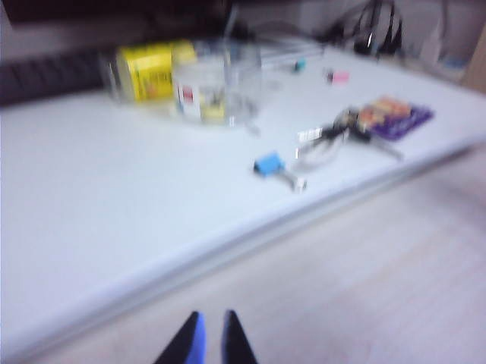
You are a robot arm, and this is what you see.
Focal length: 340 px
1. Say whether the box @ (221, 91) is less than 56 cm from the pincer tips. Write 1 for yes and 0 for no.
1
